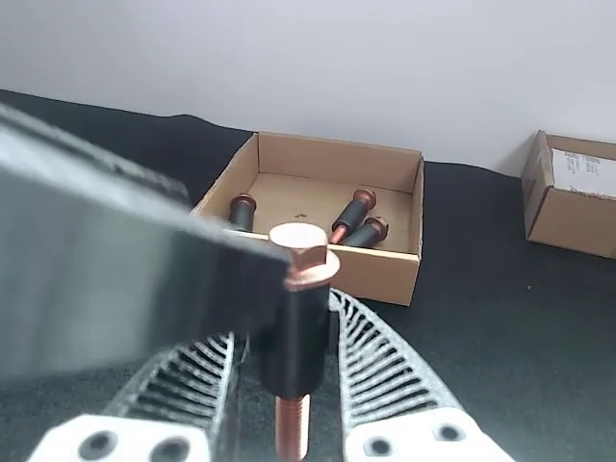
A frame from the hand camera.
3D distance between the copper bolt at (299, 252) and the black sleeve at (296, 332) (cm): 2.2
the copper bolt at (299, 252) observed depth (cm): 11.0
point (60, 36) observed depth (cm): 51.4
